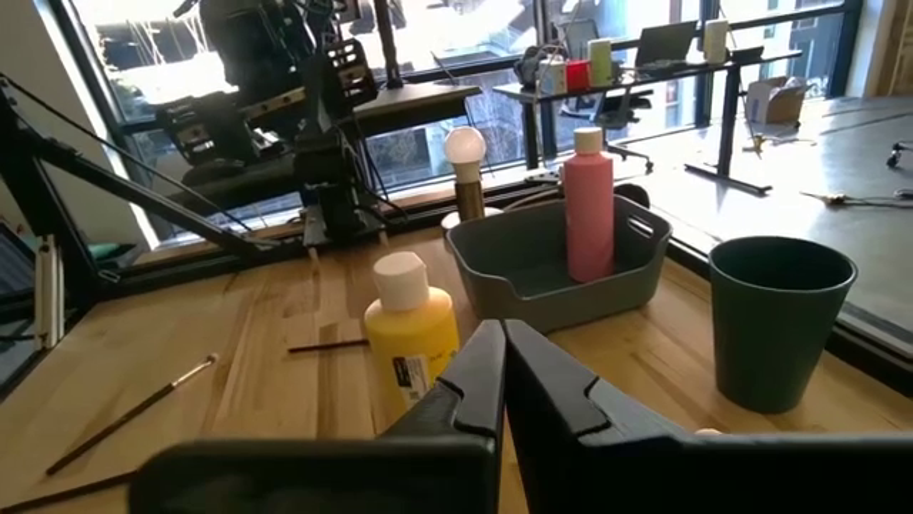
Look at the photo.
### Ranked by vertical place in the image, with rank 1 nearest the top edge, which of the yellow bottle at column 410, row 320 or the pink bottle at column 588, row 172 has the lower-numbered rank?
the pink bottle

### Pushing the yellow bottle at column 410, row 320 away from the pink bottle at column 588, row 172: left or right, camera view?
left

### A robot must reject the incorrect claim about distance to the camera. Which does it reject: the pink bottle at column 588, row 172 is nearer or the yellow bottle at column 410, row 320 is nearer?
the pink bottle is nearer

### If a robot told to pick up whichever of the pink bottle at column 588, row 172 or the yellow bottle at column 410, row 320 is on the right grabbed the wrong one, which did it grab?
the yellow bottle

